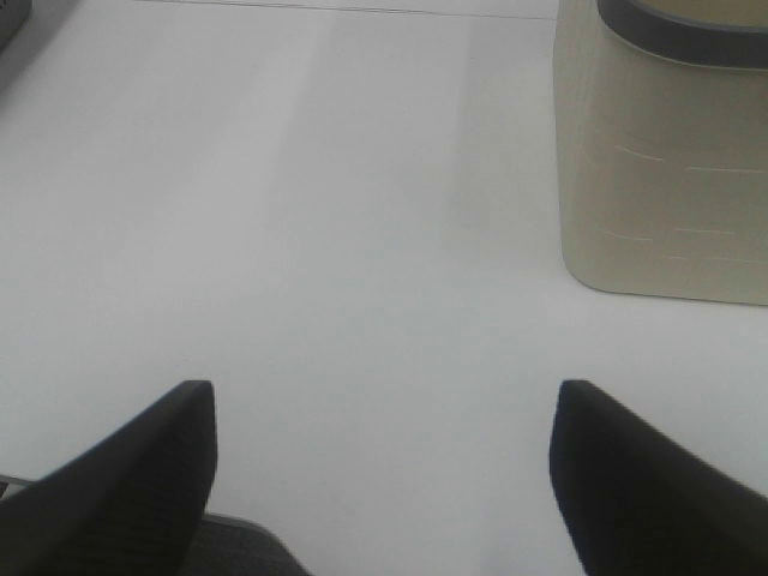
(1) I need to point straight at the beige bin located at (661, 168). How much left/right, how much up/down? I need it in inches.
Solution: Move the gripper 6.0 inches to the right and 0.2 inches up.
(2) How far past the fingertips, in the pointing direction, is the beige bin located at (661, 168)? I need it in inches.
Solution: Estimated 8.5 inches.
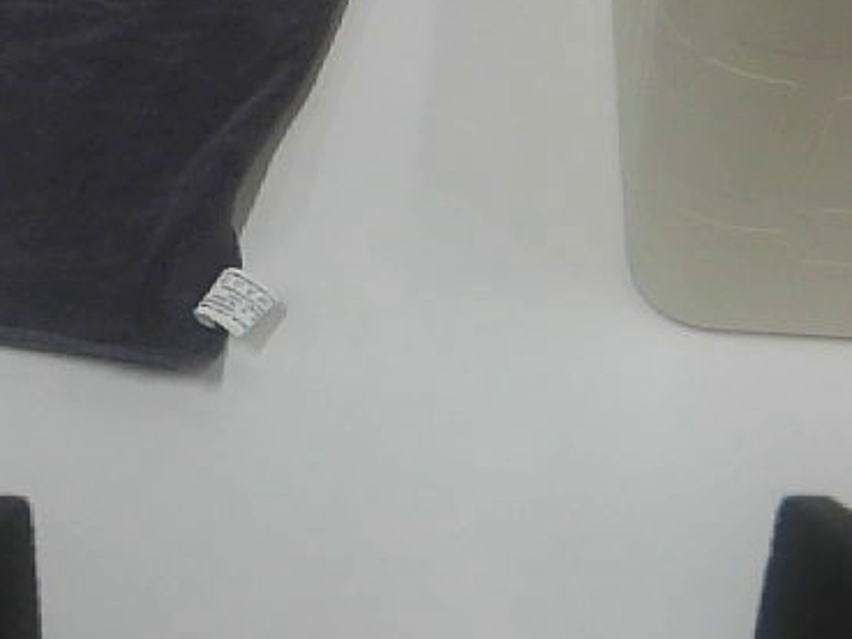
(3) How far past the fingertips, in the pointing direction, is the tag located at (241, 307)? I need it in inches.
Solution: Estimated 11.8 inches.
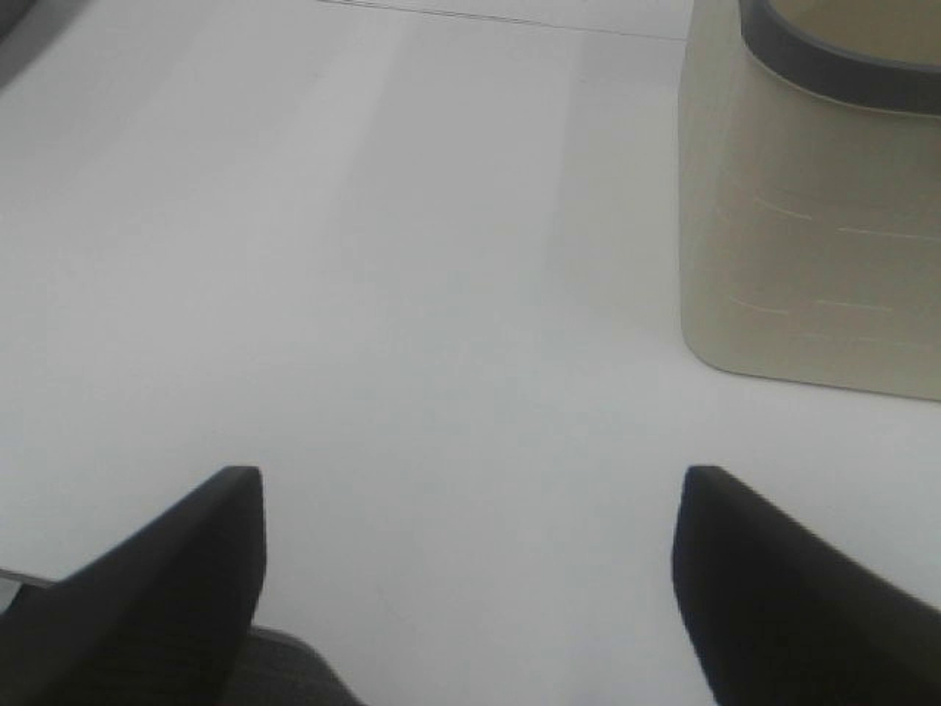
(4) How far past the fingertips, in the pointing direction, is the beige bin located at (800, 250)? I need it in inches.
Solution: Estimated 8.9 inches.
